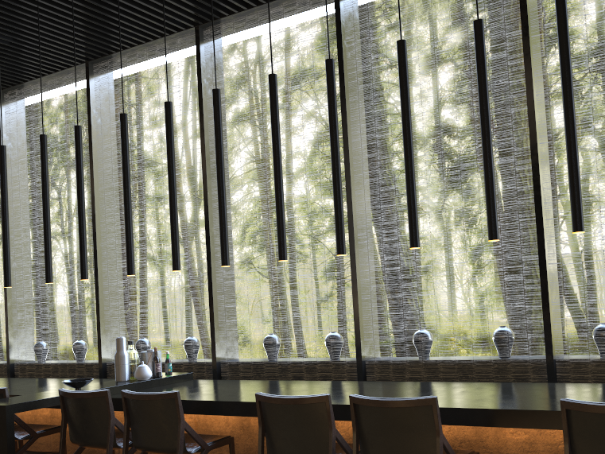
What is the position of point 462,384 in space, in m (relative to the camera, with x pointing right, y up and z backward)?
(1.04, -1.03, -4.54)

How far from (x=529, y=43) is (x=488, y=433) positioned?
9.21 ft

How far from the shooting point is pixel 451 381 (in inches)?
208

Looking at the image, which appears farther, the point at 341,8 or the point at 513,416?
the point at 341,8

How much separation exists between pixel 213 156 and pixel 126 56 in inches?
61.2

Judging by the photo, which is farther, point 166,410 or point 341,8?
point 341,8

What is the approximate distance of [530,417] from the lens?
3414 mm

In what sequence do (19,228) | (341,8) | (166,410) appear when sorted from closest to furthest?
(166,410) < (341,8) < (19,228)

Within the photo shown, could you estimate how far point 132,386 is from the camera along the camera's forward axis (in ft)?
17.3

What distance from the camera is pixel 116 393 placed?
16.9 ft

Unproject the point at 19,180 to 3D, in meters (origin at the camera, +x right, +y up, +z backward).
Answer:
(-3.23, 0.52, -8.12)

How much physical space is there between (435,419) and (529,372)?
80.2 inches

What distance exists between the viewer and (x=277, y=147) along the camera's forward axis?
15.6 ft

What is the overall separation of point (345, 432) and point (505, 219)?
1472 centimetres

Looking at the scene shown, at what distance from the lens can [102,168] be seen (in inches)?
292

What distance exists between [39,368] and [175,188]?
12.2 ft

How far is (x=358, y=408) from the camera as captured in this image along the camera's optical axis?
11.3 ft

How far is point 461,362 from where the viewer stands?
207 inches

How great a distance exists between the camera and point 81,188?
5.75 m

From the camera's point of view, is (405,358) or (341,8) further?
(341,8)

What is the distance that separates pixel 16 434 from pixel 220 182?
239cm

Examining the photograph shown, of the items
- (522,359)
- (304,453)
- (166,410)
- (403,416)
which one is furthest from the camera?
(522,359)

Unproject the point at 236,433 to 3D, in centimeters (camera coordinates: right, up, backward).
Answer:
(-45, -142, -476)
